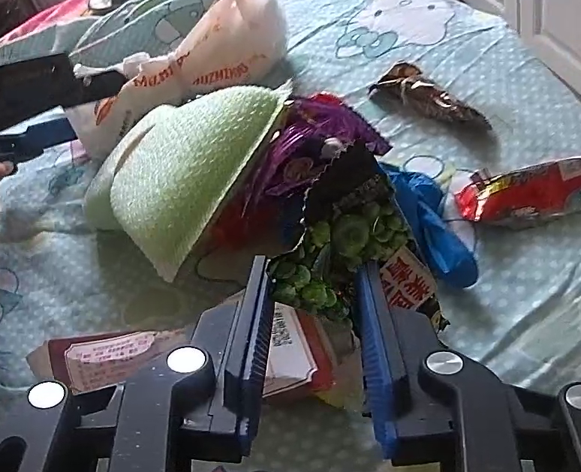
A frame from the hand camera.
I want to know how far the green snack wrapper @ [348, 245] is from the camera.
13.1 cm
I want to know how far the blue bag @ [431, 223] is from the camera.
17.9 cm
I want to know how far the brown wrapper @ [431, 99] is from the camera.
23.0 cm
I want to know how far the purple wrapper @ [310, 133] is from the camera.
17.4 cm
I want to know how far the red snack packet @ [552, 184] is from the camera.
17.6 cm
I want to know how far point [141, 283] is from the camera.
22.6 cm
